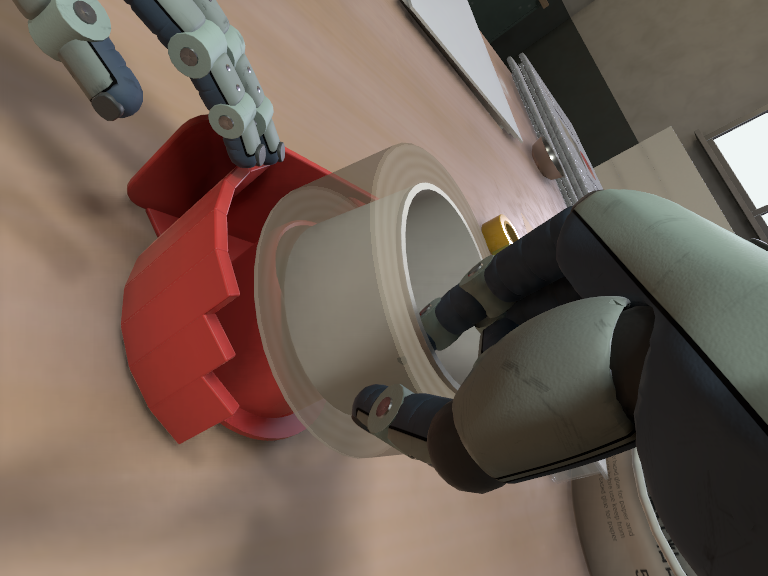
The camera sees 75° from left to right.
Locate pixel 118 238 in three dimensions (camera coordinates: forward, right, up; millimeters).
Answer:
(202, -107, 20)

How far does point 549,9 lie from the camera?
13.234ft

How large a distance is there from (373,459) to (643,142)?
75.19 inches

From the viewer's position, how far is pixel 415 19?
30.56 inches

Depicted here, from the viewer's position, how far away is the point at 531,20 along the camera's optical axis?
4093 millimetres

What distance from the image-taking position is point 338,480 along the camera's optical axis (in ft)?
0.795

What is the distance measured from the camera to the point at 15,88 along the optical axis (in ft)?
0.637

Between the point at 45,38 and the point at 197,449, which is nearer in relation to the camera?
the point at 45,38

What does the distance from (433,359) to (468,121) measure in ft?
2.270

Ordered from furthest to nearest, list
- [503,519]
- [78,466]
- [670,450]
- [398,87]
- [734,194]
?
[734,194]
[398,87]
[503,519]
[78,466]
[670,450]

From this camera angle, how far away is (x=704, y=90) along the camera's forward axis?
3.380 m

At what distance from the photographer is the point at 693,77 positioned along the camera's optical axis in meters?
3.443

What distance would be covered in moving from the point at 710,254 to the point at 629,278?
1.2cm

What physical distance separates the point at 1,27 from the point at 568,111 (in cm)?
427.6

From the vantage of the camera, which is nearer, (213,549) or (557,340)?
(557,340)

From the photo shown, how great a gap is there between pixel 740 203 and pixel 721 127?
1.846 feet

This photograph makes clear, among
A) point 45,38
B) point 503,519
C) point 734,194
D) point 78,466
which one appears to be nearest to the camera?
point 45,38

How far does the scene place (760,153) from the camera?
10.118 ft

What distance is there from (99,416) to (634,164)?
1990 millimetres

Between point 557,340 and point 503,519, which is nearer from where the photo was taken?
point 557,340

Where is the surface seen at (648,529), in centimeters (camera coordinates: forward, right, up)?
(40.2, 21.1, -19.3)

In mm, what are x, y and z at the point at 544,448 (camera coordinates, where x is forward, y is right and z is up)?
(82, 26, -26)

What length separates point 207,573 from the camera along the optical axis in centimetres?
17.5
